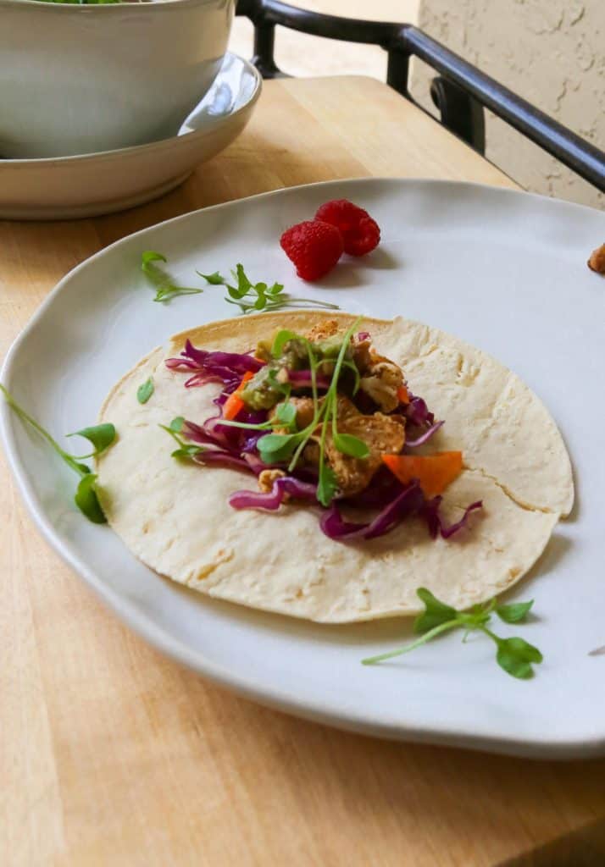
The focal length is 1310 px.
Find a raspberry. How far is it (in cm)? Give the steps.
Location: (352, 225)
Edges: (325, 202), (377, 246)
Apparent size = sqrt((377 - 325)**2 + (246 - 202)**2) = 68 px
Actual size ~ 2.8 cm
Distance from the camera = focal length * actual size / apparent size = 1310 * 2.8 / 68 = 53.9 cm
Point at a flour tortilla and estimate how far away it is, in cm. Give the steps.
Location: (291, 536)
Edges: (101, 491), (569, 483)
Apparent size = sqrt((569 - 101)**2 + (491 - 483)**2) = 468 px
Actual size ~ 14.3 cm
Distance from the camera = focal length * actual size / apparent size = 1310 * 14.3 / 468 = 40.0 cm
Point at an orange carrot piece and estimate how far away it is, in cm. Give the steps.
Location: (426, 469)
Edges: (386, 465), (460, 472)
Apparent size = sqrt((460 - 386)**2 + (472 - 465)**2) = 74 px
Actual size ~ 2.3 cm
Distance from the camera = focal length * actual size / apparent size = 1310 * 2.3 / 74 = 40.7 cm
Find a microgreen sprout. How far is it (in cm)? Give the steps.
Location: (317, 425)
Edges: (312, 344), (322, 505)
Apparent size = sqrt((322 - 312)**2 + (505 - 344)**2) = 161 px
Actual size ~ 4.9 cm
Distance from the camera = focal length * actual size / apparent size = 1310 * 4.9 / 161 = 39.9 cm
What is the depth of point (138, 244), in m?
0.516
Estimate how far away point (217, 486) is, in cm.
40.4
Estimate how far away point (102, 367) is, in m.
0.455
